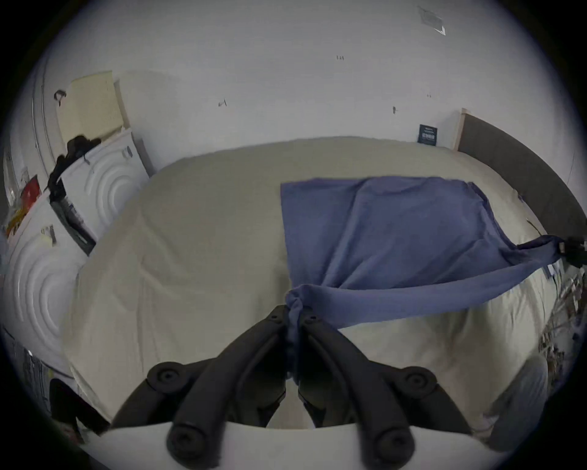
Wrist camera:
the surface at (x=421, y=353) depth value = 0.15 m.
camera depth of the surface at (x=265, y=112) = 0.78 m.
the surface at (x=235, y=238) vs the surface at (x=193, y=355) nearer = The surface at (x=193, y=355).
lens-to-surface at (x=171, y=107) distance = 0.66 m.
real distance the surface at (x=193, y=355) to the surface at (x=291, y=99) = 1.05 m.
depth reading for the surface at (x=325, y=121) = 0.82 m.
